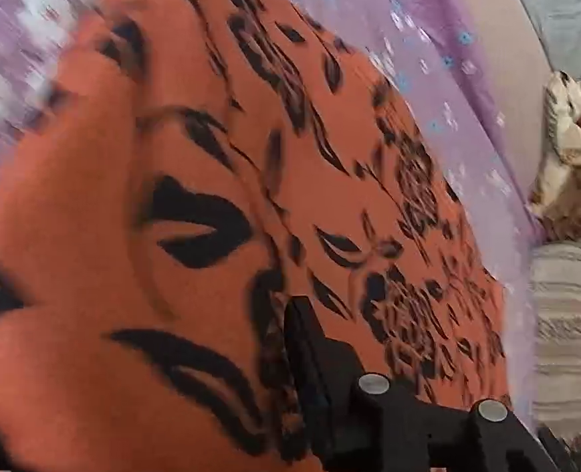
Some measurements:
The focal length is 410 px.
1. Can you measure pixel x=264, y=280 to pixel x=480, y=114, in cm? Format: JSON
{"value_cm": 64.6}
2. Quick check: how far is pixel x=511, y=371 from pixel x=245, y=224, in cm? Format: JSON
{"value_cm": 58.9}
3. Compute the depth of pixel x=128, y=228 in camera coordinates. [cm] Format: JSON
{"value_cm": 8.6}
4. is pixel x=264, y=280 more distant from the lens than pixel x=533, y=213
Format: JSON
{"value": false}
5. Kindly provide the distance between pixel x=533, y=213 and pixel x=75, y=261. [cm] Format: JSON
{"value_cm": 94.6}
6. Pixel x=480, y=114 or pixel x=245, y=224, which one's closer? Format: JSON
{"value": "pixel x=245, y=224"}
